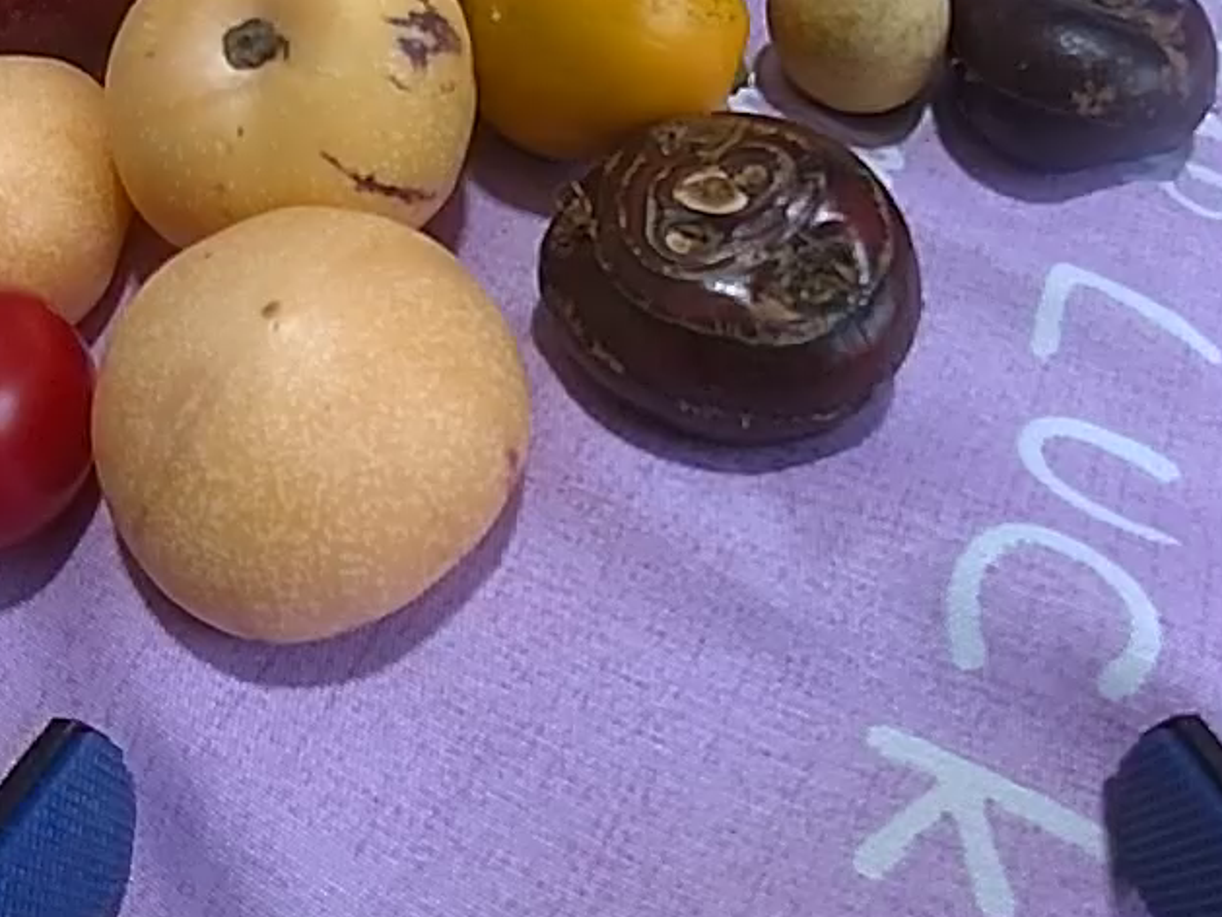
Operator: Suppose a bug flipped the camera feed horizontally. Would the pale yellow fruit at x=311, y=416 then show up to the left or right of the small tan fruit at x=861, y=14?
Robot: right
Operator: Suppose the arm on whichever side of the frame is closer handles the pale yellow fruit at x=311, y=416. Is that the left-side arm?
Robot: yes
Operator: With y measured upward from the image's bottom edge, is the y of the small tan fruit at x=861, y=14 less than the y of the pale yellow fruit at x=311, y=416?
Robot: no
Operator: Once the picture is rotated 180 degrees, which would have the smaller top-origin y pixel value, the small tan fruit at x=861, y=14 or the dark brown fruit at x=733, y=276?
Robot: the dark brown fruit
